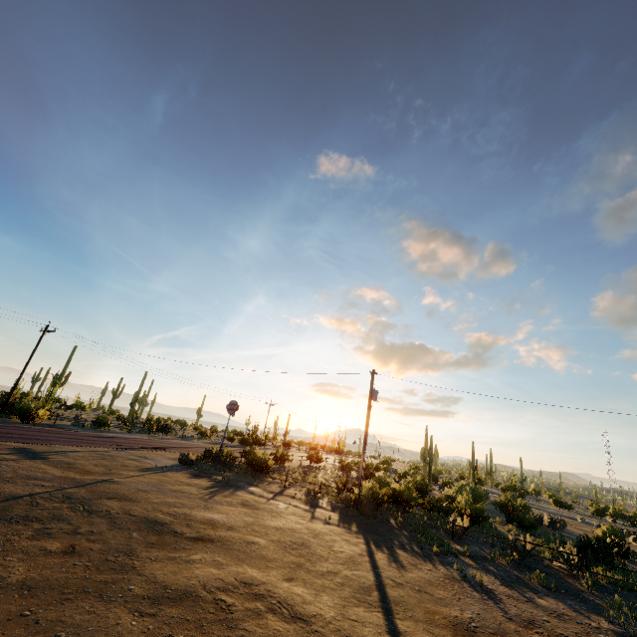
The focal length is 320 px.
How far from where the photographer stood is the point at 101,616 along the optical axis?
5.15 metres

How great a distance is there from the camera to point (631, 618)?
9.75 meters

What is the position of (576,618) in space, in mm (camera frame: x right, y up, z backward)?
(7324, -8509, -9031)

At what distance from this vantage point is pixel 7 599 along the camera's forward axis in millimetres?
5191

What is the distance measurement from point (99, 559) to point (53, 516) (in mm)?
3041

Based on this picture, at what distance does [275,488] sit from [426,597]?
1282cm

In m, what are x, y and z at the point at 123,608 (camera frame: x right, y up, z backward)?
(-3.34, -4.98, -5.47)

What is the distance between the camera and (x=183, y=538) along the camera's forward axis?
29.2 ft

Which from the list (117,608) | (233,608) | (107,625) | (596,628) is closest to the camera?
(107,625)

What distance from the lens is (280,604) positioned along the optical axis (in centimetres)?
656

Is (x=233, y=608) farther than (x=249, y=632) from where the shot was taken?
Yes

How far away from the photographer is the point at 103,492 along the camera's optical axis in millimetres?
11383

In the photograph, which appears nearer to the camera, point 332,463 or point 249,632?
point 249,632

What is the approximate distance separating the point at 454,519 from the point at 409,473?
91.8ft

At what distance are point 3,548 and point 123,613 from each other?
11.4ft

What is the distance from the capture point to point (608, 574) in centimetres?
1350

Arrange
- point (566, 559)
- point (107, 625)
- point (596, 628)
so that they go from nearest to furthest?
point (107, 625) < point (596, 628) < point (566, 559)

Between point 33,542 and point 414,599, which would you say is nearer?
point 33,542

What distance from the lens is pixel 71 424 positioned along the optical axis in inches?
1186

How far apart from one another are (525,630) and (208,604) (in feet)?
24.8

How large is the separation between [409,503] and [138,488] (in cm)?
1582

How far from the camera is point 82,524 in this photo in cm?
852

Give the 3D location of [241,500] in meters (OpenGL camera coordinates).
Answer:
(-3.51, -8.27, -14.49)
